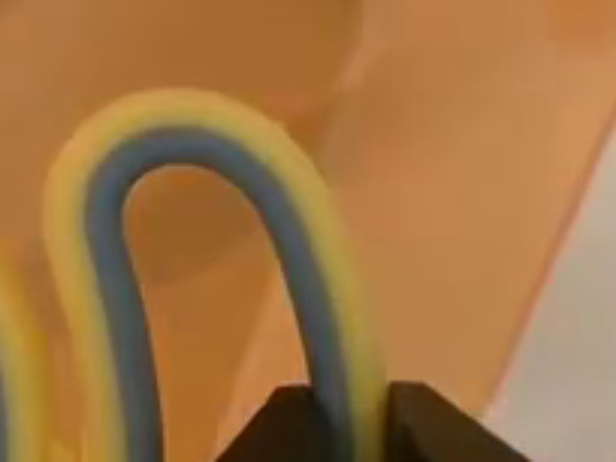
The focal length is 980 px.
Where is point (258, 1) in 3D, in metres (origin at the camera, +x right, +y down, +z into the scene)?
(-0.009, -0.042, 0.182)

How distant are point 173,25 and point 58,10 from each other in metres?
0.021

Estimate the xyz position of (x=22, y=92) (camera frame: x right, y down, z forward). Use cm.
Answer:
(-5.1, -2.5, 17.5)

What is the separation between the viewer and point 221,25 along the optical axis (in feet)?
0.596

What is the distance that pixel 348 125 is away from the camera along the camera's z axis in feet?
0.644

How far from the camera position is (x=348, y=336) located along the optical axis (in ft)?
0.340

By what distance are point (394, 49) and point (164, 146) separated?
3.73 inches

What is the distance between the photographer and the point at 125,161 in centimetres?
11.0

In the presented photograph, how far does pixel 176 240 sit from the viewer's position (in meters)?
0.190

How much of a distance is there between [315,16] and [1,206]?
0.069m

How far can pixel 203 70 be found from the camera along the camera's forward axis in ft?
0.602

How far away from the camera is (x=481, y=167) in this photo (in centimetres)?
20.9

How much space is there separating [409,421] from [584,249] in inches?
5.65

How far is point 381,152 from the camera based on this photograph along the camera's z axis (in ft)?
0.659

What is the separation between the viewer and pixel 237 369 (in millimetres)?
203

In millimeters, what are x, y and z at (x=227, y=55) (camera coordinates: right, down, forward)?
(-15, -33, 184)
